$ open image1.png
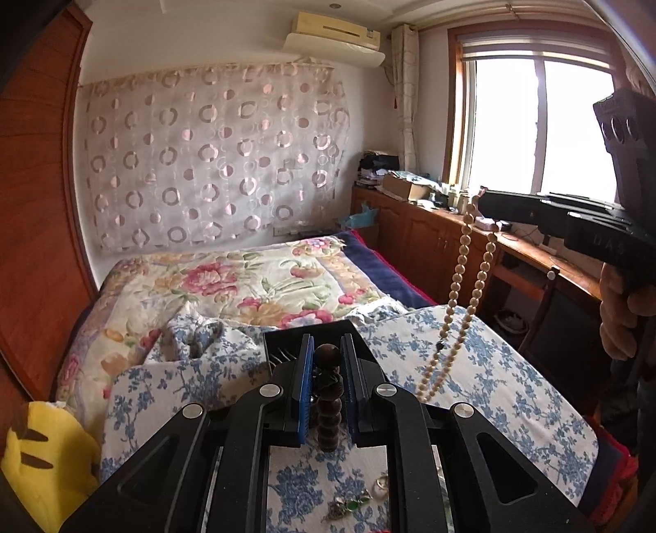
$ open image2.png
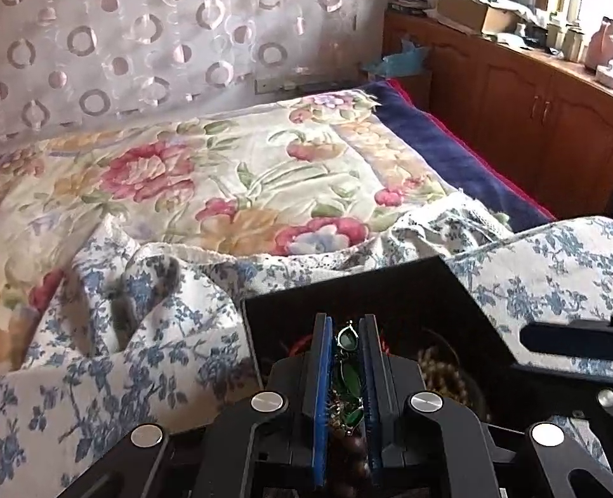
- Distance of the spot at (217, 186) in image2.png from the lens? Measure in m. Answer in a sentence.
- Relative to the camera, the spot at (217, 186) in image2.png sits at a depth of 0.93m.
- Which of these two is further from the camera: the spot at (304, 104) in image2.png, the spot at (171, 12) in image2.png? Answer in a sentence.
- Of the pair the spot at (304, 104) in image2.png and the spot at (171, 12) in image2.png, the one farther out is the spot at (171, 12) in image2.png.
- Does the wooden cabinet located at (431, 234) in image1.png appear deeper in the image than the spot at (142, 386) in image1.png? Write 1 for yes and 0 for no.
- 1
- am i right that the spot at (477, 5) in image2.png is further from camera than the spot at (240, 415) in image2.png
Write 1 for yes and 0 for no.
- 1
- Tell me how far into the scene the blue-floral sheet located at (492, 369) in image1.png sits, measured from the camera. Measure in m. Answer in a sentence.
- From where the picture was taken, the blue-floral sheet located at (492, 369) in image1.png is about 0.35m away.
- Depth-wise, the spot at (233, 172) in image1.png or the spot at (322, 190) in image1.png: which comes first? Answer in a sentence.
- The nearer to the camera, of the spot at (233, 172) in image1.png and the spot at (322, 190) in image1.png, is the spot at (233, 172) in image1.png.
